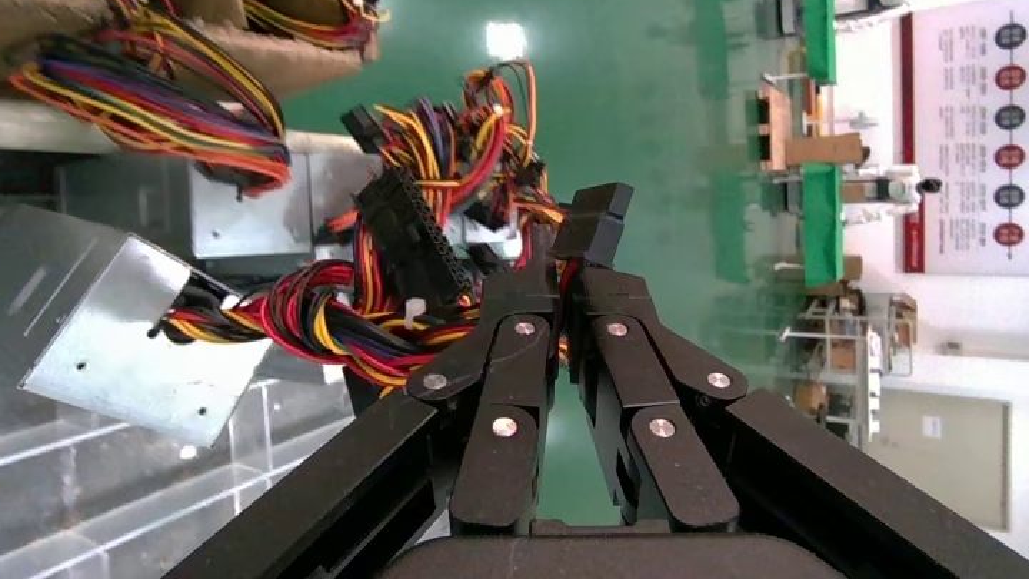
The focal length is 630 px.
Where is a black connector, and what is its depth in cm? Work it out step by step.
Pixel: (365, 129)
Opposite edges: (351, 110), (379, 150)
Size in pixels = sqrt((379 - 351)^2 + (150 - 110)^2) = 49 px
Real size: about 3.8 cm
Distance = focal length * real size / size in pixels = 630 * 3.8 / 49 = 48.9 cm
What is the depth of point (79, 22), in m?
0.316
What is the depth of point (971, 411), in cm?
565.8
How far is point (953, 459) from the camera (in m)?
5.728
